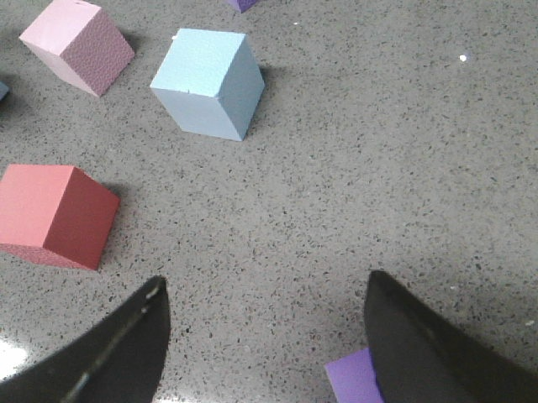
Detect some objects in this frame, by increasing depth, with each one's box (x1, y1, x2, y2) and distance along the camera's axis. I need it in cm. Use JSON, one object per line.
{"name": "purple cube", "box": [325, 348, 383, 403], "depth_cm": 19.8}
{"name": "pink cube", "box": [0, 165, 119, 270], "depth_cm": 28.7}
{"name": "light blue cube", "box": [150, 29, 265, 141], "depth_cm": 29.7}
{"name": "pink cube", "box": [19, 0, 134, 97], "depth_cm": 36.4}

